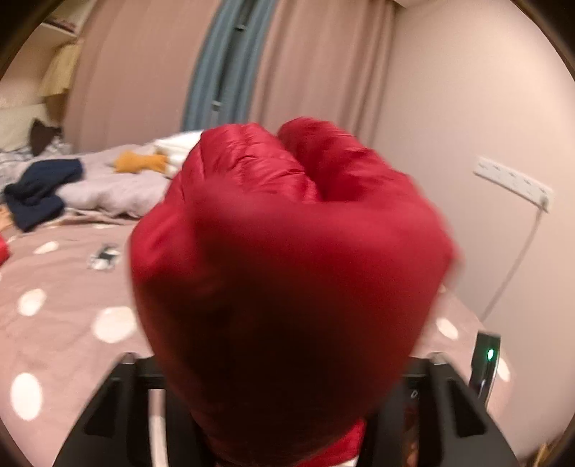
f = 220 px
closer to camera: the spot seen at (107, 190) or the spot seen at (312, 65)? Answer in a sentence.
Answer: The spot seen at (107, 190) is closer to the camera.
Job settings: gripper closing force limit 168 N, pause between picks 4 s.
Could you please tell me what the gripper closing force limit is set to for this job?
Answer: The gripper closing force limit is set to 168 N.
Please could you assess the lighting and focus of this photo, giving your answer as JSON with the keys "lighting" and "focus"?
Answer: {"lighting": "bright background, with the underside of the nearest object in deep shadow", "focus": "soft and somewhat blurry overall"}
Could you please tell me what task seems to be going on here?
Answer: A gripper seems to be picking up or handling a piece of red fabric over a bed.
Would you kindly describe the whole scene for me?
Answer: A bunched piece of red cloth fills the middle of the view, close to the camera, with dark gripper parts at the bottom edge. Behind it is a bed with a pinkish, white-dotted cover and some cloth items lying on it. Curtains hang at the back, and a white power strip is fixed to the pale wall on the right.
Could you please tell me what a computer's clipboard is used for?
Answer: The clipboard temporarily holds data that has been copied or cut so that it can be pasted elsewhere.
What's the camera's distance to the spot at (212, 104)? Tell me briefly.
Answer: 108.8 cm from the camera.
